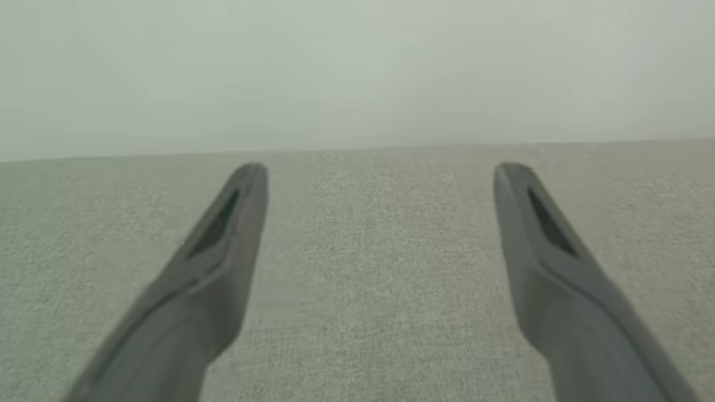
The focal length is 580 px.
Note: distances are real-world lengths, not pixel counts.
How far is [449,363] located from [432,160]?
7.24 inches

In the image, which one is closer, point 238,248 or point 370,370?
point 238,248

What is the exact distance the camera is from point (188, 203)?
0.352 metres

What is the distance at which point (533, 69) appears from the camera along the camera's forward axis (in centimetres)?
50.5

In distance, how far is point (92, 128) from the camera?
53.4cm

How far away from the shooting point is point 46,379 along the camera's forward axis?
0.245 m

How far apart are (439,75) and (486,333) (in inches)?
11.97

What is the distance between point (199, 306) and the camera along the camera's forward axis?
0.082 metres

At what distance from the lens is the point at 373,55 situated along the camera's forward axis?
498 millimetres

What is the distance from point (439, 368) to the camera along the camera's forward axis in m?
0.241

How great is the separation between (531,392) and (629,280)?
92 millimetres

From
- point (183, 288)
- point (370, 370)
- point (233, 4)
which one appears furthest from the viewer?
point (233, 4)

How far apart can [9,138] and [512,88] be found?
47.1 centimetres

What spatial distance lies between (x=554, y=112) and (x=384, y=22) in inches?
7.10

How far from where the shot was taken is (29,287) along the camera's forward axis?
0.292 m

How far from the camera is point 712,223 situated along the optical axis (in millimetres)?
328

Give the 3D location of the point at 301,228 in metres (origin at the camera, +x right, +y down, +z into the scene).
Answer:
(-0.031, 0.015, 0.324)

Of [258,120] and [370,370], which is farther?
[258,120]

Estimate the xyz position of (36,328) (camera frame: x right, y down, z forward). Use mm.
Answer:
(-144, 57, 269)

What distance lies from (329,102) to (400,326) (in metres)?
0.301

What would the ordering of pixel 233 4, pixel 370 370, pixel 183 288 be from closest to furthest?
pixel 183 288
pixel 370 370
pixel 233 4

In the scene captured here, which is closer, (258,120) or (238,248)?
(238,248)

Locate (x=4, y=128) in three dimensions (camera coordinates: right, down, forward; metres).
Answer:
(-0.330, -0.067, 0.534)
